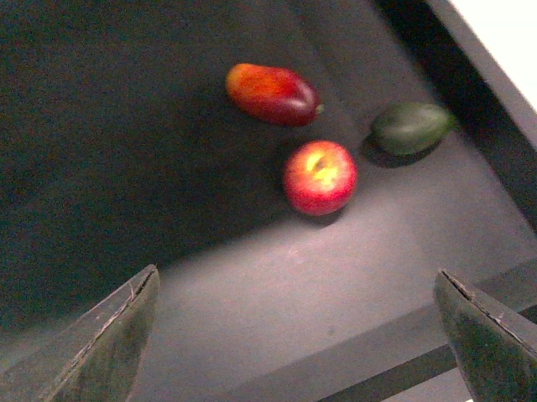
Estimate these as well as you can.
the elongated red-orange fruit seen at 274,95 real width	6.8 centimetres.
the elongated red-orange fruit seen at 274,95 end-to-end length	11.8 centimetres.
